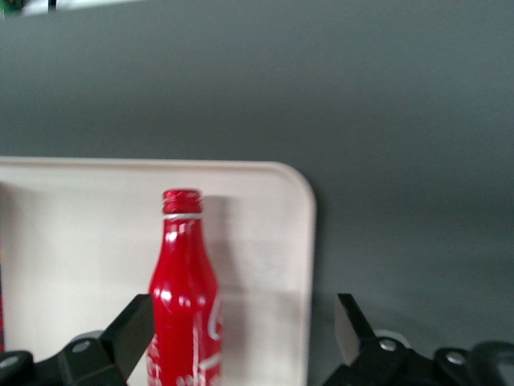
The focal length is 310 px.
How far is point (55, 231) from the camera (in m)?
0.297
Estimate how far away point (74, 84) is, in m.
0.308
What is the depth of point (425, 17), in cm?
24.1
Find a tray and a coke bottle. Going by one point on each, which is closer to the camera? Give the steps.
Tray: at (265, 241), depth ≈ 25.1 cm
Coke bottle: at (185, 298), depth ≈ 20.0 cm
Depths: 20.0 < 25.1
Answer: coke bottle
